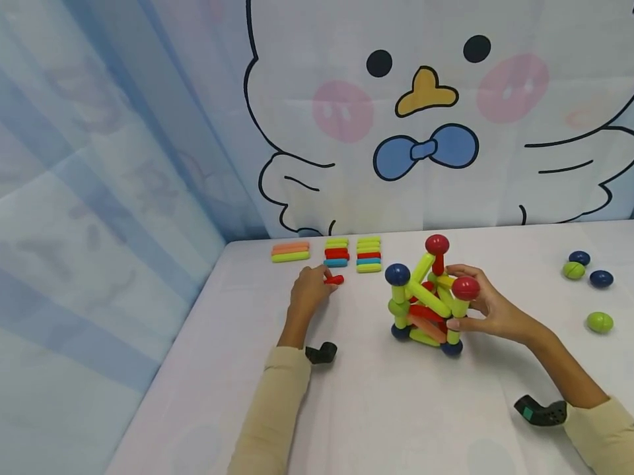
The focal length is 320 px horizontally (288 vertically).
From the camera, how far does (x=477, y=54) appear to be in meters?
0.483

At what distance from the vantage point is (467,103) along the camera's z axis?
1.795ft

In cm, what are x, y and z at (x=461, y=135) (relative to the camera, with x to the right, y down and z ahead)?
(27.9, -21.8, 59.4)

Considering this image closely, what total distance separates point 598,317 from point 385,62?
1.829 ft

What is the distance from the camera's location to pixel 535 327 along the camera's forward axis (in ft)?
1.281

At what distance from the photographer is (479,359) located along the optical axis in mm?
480

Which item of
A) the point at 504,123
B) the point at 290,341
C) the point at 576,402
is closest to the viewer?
the point at 576,402

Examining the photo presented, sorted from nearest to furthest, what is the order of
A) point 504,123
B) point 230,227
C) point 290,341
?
1. point 290,341
2. point 504,123
3. point 230,227

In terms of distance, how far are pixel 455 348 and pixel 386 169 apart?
1.261 ft

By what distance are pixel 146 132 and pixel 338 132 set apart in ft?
1.117

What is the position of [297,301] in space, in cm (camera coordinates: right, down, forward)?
(-3.2, 12.1, 55.3)

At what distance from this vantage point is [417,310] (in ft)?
1.542

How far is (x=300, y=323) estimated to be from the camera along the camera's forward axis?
52.0cm

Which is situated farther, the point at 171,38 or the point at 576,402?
the point at 171,38

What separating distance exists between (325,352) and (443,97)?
0.529 metres

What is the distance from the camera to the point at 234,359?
0.593 metres

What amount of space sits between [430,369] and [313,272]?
0.272 meters

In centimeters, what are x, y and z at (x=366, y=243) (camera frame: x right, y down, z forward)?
(11.4, 1.7, 72.6)

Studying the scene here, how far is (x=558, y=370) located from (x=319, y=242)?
524 mm

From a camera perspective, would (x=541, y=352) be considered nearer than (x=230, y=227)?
Yes

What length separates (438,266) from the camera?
1.561 feet

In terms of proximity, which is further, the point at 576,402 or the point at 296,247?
the point at 296,247

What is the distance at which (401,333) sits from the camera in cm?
53.3
